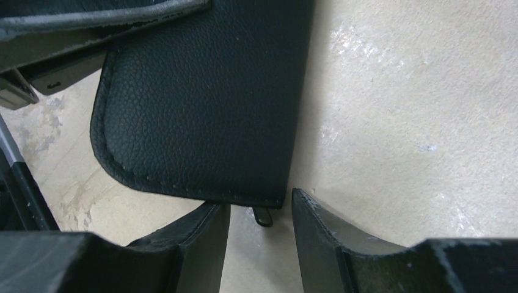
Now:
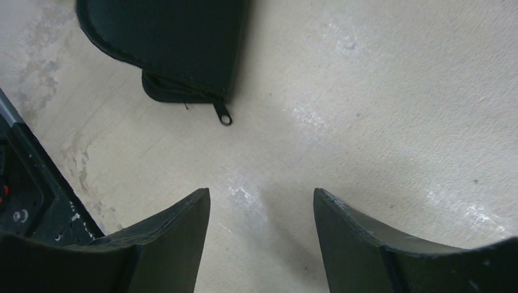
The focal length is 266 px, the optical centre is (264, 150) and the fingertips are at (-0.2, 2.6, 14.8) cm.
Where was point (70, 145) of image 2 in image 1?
[72, 200]
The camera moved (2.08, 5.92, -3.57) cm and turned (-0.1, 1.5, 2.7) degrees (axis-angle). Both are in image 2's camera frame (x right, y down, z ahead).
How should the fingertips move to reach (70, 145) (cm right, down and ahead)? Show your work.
In image 1: (72, 200)
Lens distortion: small
Corrected for the turn = (72, 200) rotated by (0.1, -1.5, -2.7) degrees = (64, 210)
Parallax in y = 210 - 145 = 65 px
Pixels from centre = 210 - 150 = 60 px
Depth = (focal length * move down - pixels from centre * move ahead) / parallax = (266 * 5.92 - 60 * (-3.57)) / 65 = (1574.72 - (-214.2)) / 65 = 1788.92 / 65 = 27.5 cm
Right of the camera ≈ -20.3 cm
Down from the camera ≈ -0.5 cm
Offset = (right, down, depth) - fingertips = (-20.3, -0.5, 27.5) - (-0.2, 2.6, 14.8) = (-20.1, -3.1, 12.7) cm
Would the fingertips close on that exact spot? no
